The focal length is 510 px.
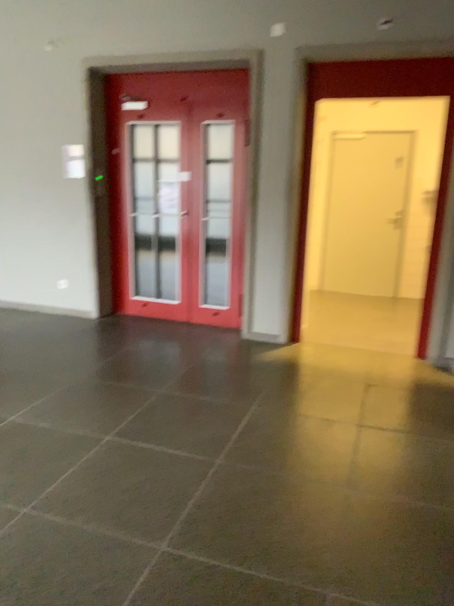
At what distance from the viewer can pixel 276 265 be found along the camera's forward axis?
14.6 feet

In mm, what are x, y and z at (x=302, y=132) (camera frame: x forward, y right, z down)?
(4234, 642, -1370)

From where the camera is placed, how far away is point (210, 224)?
193 inches

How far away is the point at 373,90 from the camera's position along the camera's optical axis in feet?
13.1

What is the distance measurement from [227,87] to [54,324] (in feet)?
9.10

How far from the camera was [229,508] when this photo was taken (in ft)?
7.55

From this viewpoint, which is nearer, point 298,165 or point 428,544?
point 428,544

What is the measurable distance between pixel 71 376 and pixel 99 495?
151 centimetres

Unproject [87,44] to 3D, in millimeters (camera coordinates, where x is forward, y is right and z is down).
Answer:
(4637, -1271, -2303)

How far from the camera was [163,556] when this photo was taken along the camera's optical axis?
2.01 m

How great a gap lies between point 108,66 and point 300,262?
2.52 meters

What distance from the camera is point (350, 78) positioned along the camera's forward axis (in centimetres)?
403

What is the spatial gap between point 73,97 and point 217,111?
1.42 meters

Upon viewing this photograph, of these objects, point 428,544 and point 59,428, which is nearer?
point 428,544

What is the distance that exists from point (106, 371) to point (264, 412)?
1.31m

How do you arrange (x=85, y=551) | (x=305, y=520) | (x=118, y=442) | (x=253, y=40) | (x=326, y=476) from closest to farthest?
1. (x=85, y=551)
2. (x=305, y=520)
3. (x=326, y=476)
4. (x=118, y=442)
5. (x=253, y=40)

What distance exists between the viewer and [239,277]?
15.9 ft

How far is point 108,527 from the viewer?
2166 mm

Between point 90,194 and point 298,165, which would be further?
point 90,194

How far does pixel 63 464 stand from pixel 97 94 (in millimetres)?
3552

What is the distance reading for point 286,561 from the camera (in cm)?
200

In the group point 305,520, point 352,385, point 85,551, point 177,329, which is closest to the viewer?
point 85,551

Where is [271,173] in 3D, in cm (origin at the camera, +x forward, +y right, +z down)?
(430, 39, -105)
